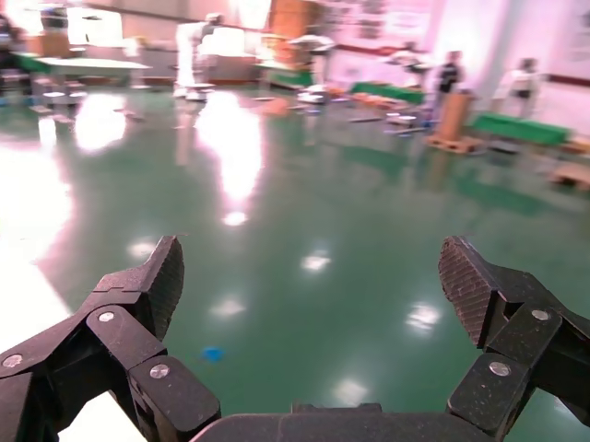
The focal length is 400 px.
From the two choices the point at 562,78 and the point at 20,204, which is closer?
the point at 20,204

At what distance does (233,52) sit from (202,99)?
2627mm

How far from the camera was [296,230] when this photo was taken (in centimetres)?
277.6

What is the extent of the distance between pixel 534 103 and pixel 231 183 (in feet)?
21.137

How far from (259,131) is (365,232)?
273.2 centimetres

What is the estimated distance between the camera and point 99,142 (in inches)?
149.76

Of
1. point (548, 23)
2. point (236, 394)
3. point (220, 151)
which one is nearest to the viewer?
point (236, 394)

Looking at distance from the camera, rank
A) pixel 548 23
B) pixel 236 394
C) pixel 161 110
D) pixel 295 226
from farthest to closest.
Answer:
pixel 548 23
pixel 161 110
pixel 295 226
pixel 236 394

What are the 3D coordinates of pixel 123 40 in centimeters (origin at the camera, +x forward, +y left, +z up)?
(695.6, 301.9, 316.3)

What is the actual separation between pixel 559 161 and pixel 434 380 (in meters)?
5.694

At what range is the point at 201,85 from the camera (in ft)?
20.597

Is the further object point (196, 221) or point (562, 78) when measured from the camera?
point (562, 78)

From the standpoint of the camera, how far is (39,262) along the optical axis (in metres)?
1.964

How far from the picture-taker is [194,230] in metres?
2.534

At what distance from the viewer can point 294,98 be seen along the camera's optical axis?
7.958 metres

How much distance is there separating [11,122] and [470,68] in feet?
25.133

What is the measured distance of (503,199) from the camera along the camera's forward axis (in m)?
4.216

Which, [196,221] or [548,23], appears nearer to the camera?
[196,221]

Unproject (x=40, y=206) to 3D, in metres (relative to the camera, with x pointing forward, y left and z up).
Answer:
(2.481, 1.612, 0.091)

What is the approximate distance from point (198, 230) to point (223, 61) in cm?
684.6

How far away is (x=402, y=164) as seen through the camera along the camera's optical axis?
4838 millimetres

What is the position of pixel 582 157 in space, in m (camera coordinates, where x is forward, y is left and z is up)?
(6.391, -4.502, 0.991)

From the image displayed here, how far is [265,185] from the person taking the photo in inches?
136.27
